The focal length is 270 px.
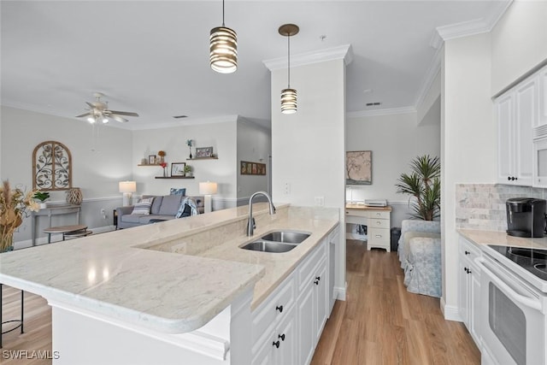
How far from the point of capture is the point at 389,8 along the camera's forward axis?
7.37ft

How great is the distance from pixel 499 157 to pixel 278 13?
2279mm

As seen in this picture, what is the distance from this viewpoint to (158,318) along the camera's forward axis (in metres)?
0.59

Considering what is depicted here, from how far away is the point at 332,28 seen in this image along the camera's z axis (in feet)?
8.31

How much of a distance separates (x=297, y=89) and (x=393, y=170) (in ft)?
10.2

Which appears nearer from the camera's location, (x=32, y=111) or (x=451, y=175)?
(x=451, y=175)

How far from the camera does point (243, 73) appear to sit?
3.60 m

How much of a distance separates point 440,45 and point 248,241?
2.71m

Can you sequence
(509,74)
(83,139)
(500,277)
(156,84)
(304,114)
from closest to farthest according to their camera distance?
(500,277) < (509,74) < (304,114) < (156,84) < (83,139)

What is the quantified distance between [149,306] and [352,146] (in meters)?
5.46

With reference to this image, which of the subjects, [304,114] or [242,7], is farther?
[304,114]

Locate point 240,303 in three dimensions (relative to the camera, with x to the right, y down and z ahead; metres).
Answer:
(-0.10, 0.36, 0.79)

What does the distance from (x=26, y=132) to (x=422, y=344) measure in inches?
282

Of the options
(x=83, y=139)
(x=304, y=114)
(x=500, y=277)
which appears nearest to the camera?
(x=500, y=277)

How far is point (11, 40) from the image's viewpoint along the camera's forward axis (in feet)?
9.19

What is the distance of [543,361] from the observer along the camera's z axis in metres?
1.20

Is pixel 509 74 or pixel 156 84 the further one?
pixel 156 84

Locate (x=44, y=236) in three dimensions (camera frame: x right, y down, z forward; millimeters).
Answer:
(-4687, 1104, 5531)

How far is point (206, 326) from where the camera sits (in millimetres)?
780

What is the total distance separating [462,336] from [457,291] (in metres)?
0.38

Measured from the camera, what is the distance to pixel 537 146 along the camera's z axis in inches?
73.0

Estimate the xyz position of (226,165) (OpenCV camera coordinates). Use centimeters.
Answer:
(-112, -41, 640)

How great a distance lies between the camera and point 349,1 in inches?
84.7
